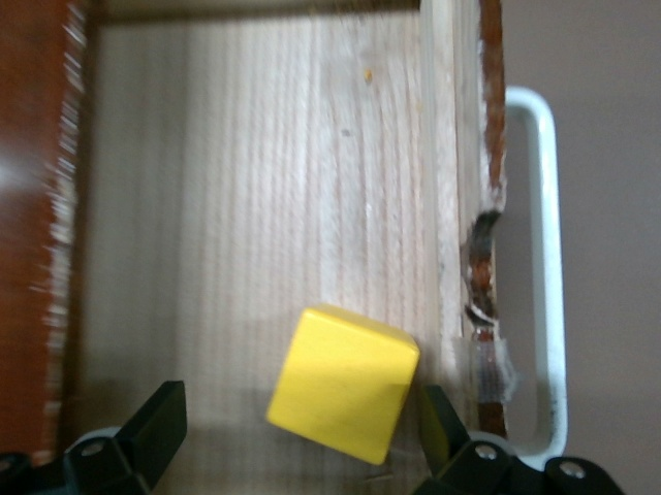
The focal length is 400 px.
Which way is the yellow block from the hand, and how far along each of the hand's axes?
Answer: The yellow block is 1.5cm right, 0.1cm up and 0.5cm forward.
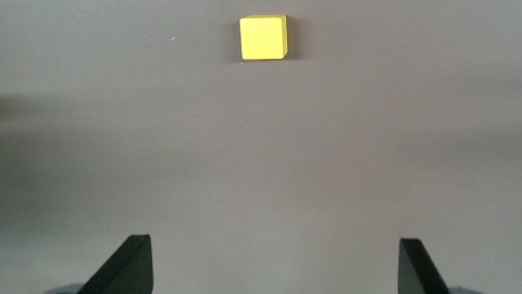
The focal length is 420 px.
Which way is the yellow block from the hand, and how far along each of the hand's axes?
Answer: The yellow block is 3.6cm left, 9.3cm up and 34.6cm forward.
